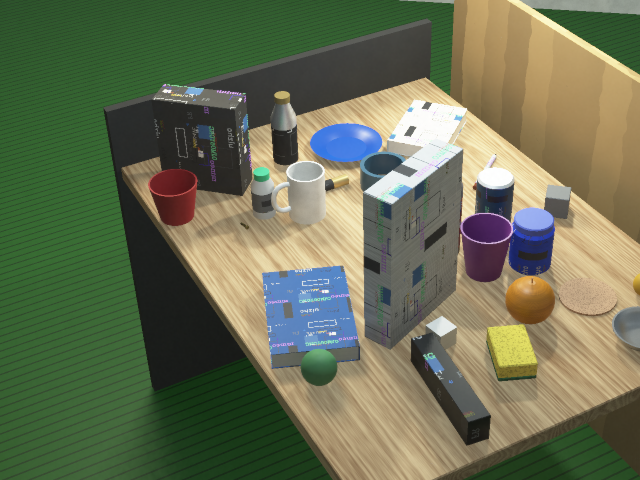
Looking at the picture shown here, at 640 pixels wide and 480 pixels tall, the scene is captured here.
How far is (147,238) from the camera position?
235.8 cm

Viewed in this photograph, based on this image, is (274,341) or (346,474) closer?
(346,474)

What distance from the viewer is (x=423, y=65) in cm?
246.7

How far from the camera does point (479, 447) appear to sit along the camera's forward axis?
1605 mm

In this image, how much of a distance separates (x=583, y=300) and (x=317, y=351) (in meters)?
0.479

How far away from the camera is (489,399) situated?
168.1cm

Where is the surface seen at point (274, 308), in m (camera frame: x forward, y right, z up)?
(1.820, -0.075, -0.113)

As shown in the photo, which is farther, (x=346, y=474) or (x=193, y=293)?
(x=193, y=293)

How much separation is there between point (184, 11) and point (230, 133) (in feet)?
7.662

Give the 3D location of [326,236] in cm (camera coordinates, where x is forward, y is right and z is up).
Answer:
(202.5, 1.2, 0.6)

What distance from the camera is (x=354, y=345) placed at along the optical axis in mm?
1742

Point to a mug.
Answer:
(303, 193)

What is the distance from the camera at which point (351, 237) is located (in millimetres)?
2020

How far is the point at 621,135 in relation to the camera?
2057 millimetres

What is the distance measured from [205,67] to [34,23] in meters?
0.795

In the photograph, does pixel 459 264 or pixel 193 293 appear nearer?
pixel 459 264

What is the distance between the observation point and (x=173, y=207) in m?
2.030

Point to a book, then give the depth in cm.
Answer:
(309,315), 180.3 cm

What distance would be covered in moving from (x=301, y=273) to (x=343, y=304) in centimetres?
11.0
